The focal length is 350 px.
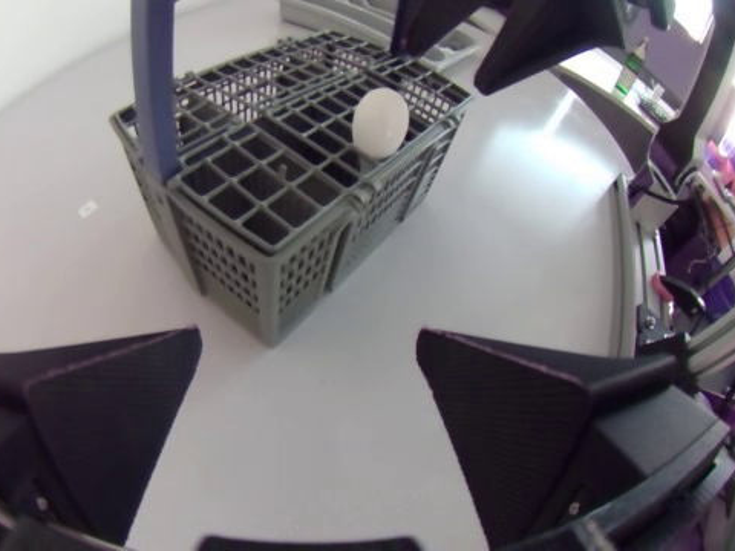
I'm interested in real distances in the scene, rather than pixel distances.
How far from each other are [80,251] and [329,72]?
250mm

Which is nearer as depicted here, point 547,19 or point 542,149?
point 547,19

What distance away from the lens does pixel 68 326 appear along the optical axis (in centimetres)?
18.8

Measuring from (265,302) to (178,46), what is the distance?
52.7cm

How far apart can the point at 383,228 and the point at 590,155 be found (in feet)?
1.666

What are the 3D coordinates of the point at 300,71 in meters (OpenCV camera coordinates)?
(-0.041, -0.139, 0.204)

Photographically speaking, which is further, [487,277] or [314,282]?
[487,277]

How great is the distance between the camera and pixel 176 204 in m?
0.143

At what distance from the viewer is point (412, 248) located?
0.989 ft

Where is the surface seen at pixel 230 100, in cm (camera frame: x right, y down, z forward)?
(-7.9, -10.4, 17.5)

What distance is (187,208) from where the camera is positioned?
135 mm

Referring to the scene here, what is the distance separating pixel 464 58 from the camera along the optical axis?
1.946ft

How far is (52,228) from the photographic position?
0.219 m

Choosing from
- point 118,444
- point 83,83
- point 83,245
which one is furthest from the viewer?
point 83,83

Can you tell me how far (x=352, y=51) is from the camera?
241mm

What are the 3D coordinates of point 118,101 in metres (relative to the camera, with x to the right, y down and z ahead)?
(-0.314, -0.225, 0.321)

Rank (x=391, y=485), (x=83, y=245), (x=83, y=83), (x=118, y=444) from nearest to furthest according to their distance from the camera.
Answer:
(x=118, y=444) < (x=391, y=485) < (x=83, y=245) < (x=83, y=83)

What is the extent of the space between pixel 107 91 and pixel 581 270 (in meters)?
0.652

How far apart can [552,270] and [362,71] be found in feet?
0.884

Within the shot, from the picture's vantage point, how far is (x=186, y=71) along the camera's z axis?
0.380m

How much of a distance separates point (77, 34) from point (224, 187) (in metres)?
0.599

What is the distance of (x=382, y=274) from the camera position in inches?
11.03

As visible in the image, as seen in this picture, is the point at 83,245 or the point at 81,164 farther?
the point at 81,164
